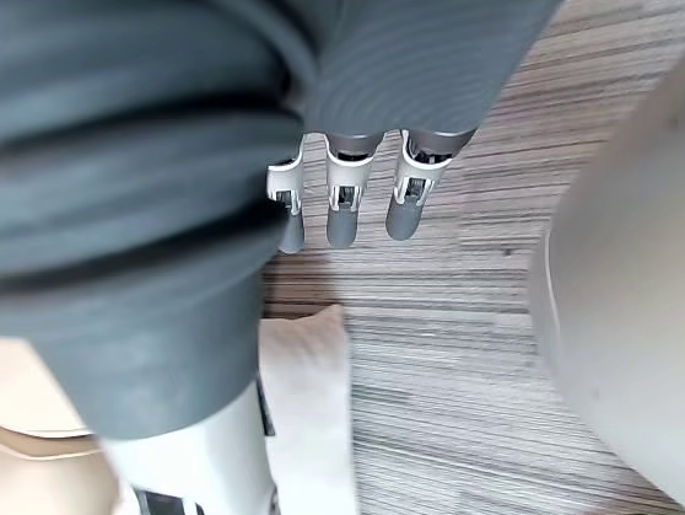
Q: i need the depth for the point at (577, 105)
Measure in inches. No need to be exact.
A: 24 inches
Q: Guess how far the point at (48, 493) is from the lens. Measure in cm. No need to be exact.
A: 40 centimeters
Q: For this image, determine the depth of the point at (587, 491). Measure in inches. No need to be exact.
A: 20 inches
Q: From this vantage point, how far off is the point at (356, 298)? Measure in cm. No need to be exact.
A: 68 centimeters
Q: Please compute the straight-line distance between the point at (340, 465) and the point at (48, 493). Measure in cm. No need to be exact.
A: 40 centimeters
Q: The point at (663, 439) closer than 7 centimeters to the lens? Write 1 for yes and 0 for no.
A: 0
